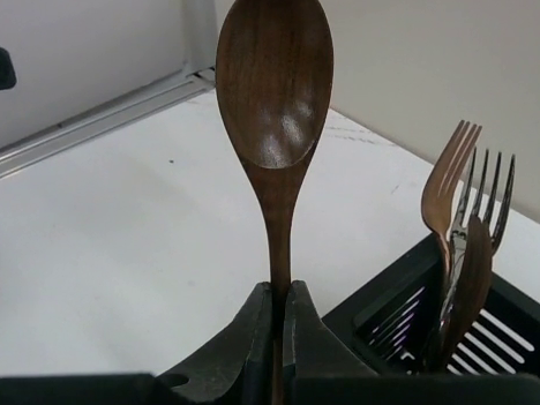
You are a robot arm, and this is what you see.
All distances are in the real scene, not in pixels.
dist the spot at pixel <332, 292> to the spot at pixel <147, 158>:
26.6 cm
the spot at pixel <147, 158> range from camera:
52.1 cm
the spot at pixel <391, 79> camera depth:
50.5 cm
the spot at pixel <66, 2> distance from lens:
58.8 cm
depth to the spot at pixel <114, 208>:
46.2 cm
